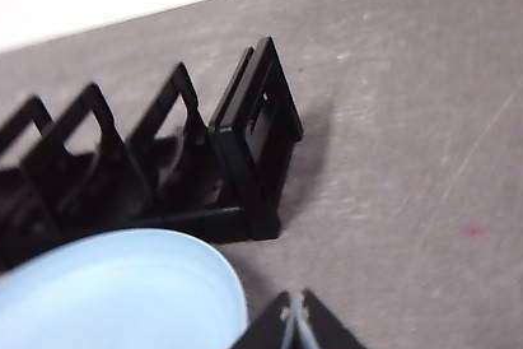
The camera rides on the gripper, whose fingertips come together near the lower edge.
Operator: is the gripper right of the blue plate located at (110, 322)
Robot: yes
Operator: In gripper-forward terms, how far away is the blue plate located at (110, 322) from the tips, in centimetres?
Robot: 17.6 cm
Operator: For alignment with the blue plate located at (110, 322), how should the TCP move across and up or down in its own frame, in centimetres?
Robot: 10.7 cm to the left and 11.5 cm down
